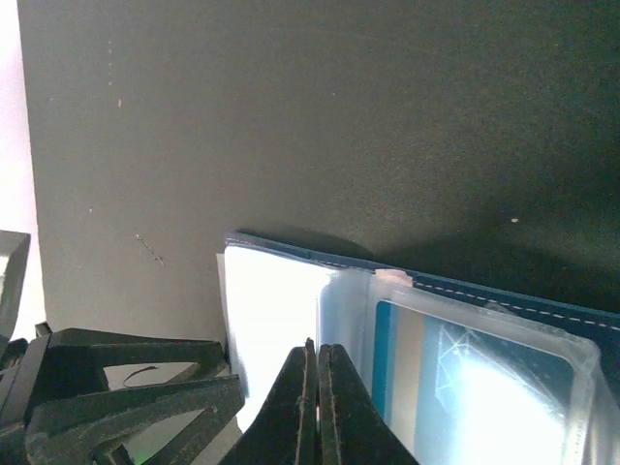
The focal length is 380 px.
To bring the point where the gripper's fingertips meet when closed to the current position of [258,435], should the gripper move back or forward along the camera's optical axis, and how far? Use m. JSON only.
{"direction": "back", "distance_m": 0.037}

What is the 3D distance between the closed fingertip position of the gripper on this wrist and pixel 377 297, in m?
0.033

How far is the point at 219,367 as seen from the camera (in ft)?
0.669

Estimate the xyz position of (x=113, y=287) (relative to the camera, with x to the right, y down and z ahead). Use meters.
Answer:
(-0.163, 0.045, 0.319)

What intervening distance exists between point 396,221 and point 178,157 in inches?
5.58

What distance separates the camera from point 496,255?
0.102 m

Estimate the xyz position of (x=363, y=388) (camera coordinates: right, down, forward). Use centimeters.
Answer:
(1.1, 2.9, 7.1)

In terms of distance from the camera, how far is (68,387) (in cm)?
17.3

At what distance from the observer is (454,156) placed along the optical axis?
106 mm

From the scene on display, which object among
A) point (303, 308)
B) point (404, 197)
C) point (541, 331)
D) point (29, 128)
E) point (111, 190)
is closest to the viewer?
point (541, 331)

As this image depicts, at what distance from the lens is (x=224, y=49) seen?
0.172 metres

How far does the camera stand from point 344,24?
126 millimetres

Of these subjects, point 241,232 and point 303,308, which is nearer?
point 303,308

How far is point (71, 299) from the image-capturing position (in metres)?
0.430

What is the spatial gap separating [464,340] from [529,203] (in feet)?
0.127

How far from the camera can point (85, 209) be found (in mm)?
346

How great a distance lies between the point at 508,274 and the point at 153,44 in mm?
220

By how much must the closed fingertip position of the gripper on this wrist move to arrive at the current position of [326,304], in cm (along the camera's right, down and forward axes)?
(0.4, -1.0, 2.7)

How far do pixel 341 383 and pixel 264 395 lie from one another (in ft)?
0.356

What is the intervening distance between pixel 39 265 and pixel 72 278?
0.569ft

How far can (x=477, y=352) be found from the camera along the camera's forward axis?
98 millimetres

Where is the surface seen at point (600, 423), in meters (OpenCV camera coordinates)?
(0.064, 0.041, 0.082)

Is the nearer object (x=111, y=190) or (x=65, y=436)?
(x=65, y=436)

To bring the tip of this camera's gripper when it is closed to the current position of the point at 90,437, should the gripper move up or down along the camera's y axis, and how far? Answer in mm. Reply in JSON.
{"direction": "down", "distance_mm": 38}

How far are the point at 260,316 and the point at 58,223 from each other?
36.8 cm

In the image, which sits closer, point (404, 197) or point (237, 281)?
point (404, 197)

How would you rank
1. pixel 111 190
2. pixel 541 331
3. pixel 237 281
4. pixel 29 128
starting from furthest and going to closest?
pixel 29 128 > pixel 111 190 > pixel 237 281 > pixel 541 331
